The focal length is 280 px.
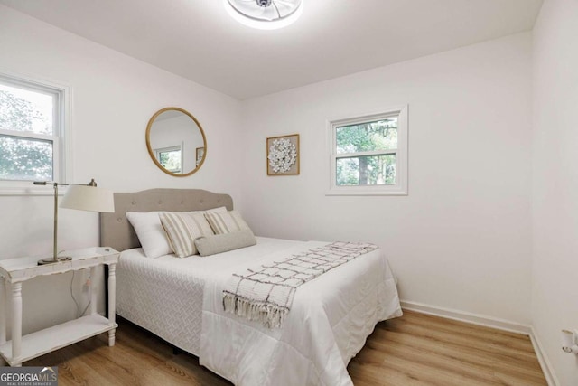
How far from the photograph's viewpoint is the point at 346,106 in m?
3.12

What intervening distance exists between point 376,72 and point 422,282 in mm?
2200

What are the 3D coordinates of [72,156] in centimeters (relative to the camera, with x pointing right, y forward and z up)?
(-179, 229, 30)

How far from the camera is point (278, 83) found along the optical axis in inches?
133

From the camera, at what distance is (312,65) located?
2.88 m

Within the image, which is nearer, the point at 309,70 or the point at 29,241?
the point at 29,241

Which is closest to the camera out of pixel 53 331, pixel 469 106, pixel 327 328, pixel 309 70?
pixel 327 328

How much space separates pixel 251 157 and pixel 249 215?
0.82 m

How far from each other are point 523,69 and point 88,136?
371cm

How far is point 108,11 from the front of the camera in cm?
202

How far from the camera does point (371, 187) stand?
9.88 ft

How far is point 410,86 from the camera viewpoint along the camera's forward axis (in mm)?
2762

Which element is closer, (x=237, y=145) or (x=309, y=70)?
(x=309, y=70)

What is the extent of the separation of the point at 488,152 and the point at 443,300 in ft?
4.64

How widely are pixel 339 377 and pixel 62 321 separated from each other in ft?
7.44

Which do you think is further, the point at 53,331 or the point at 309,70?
the point at 309,70

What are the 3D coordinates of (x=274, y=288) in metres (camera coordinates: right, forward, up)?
(-0.08, 1.53, -0.53)

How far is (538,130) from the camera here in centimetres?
206

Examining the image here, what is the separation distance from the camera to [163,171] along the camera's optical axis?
9.83 ft

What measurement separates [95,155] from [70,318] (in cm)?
137

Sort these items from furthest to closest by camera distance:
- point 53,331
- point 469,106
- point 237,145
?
1. point 237,145
2. point 469,106
3. point 53,331

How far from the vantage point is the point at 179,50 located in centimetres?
257

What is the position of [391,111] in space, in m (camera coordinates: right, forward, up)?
(1.06, 2.85, 0.84)
